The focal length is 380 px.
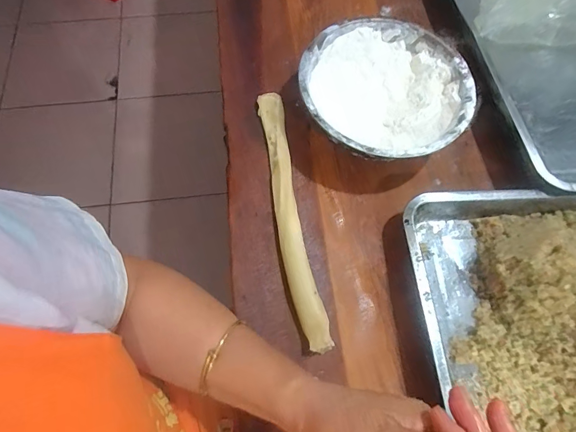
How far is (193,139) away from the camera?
1.298m

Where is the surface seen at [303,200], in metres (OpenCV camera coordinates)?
(0.018, -0.023, 0.512)

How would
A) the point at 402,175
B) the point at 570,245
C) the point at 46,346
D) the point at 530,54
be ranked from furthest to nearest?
the point at 530,54
the point at 402,175
the point at 570,245
the point at 46,346

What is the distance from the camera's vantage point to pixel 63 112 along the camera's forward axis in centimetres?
133.0

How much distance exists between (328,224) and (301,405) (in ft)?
0.840

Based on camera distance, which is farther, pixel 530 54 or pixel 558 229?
pixel 530 54

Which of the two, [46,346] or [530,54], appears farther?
[530,54]

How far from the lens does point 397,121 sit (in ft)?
1.741

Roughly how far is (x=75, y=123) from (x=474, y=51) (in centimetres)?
135.8

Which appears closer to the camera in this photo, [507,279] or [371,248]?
[507,279]

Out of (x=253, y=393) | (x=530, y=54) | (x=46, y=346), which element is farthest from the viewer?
(x=530, y=54)

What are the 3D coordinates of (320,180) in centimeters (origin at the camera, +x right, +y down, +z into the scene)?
(4.3, -5.0, 51.9)

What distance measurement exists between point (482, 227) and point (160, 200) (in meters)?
0.946

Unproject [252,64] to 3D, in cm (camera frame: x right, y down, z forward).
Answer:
(-5.8, -24.6, 58.7)

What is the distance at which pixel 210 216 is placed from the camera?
1234 millimetres

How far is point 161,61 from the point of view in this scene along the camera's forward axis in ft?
4.457

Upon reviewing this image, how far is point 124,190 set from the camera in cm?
121.6

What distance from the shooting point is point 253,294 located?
1.531 ft

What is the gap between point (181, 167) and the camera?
4.068 feet

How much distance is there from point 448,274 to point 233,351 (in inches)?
11.83

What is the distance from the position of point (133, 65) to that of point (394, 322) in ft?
4.570

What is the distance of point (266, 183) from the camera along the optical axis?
0.508 metres

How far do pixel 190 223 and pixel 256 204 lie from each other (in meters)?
0.789
